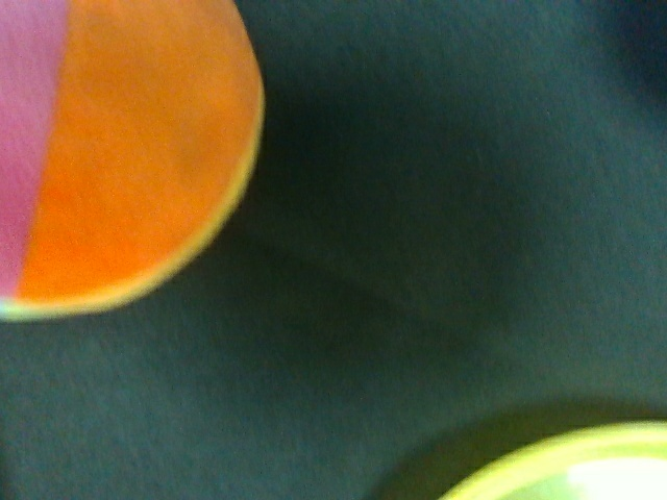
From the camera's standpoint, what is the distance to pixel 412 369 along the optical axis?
0.21 metres

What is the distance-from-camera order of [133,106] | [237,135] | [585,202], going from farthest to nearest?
[585,202], [237,135], [133,106]

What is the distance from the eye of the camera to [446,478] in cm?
20.6

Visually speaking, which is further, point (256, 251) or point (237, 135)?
point (256, 251)

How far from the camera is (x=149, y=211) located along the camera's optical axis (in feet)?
0.47

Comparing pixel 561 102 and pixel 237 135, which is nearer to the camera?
pixel 237 135

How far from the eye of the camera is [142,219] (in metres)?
0.14

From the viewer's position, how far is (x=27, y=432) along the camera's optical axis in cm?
21.1

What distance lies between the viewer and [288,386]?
208 millimetres

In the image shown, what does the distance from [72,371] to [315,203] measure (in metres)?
0.10

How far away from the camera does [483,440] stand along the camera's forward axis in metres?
0.20

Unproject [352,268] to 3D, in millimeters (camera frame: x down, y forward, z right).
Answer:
(6, 207, 6)

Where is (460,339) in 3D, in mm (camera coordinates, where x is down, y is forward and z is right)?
(29, 205, 41)

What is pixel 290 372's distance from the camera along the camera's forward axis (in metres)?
0.21

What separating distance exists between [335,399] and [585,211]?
101mm

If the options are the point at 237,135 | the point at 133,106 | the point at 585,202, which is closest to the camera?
the point at 133,106

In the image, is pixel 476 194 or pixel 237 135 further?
pixel 476 194

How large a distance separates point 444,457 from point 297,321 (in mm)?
65

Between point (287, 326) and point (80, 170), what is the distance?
9.7 centimetres

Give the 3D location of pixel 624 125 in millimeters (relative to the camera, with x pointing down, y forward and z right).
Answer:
(-40, 204, 92)

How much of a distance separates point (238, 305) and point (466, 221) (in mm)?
79

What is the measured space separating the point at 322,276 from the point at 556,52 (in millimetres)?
104

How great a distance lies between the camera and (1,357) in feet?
0.69
